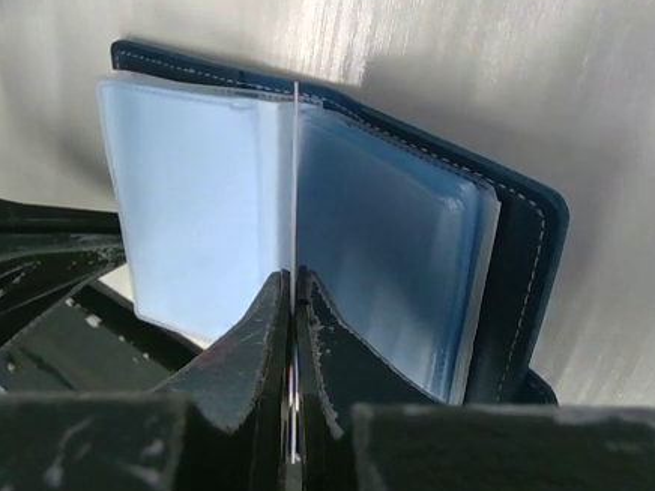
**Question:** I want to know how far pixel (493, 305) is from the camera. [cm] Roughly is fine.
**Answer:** 15 centimeters

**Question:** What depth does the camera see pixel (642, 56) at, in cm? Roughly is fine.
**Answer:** 11 centimeters

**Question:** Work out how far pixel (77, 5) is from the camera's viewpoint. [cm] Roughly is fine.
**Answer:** 20 centimeters

